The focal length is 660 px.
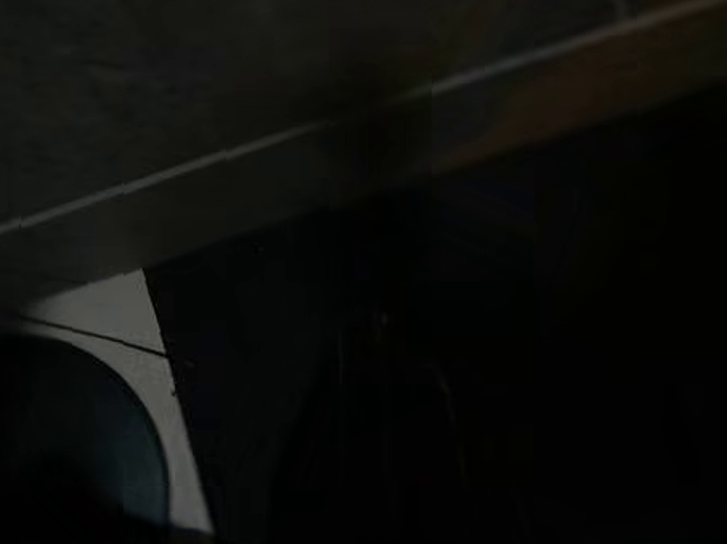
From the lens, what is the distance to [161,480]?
63.7 centimetres

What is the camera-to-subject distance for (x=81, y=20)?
0.623 ft

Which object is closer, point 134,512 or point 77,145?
point 77,145

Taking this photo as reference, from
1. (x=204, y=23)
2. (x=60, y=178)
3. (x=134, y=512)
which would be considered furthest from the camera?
(x=134, y=512)

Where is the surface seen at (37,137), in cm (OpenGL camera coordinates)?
(-13.4, 5.5, -25.9)

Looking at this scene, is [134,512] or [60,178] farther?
[134,512]

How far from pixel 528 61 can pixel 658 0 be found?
71 mm

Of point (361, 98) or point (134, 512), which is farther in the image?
point (134, 512)

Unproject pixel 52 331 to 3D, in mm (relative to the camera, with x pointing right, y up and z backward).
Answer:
(-315, -60, -647)

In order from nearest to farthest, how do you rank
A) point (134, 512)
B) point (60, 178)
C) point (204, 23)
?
1. point (204, 23)
2. point (60, 178)
3. point (134, 512)

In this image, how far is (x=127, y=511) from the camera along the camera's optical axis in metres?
0.626

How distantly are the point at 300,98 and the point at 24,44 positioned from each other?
14.3cm

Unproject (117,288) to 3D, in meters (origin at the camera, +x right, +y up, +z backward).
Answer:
(-0.250, -0.016, -0.655)

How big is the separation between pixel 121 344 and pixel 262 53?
479 mm

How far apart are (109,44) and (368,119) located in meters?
0.198

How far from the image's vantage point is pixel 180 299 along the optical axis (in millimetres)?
657

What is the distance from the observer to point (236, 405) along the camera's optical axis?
2.137 ft

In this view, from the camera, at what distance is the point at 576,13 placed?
0.319 meters

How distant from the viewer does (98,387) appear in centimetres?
64.0

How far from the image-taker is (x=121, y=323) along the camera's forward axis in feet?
2.141

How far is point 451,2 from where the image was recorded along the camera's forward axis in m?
0.259

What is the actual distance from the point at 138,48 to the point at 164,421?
0.502 m

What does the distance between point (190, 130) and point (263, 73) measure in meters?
0.061
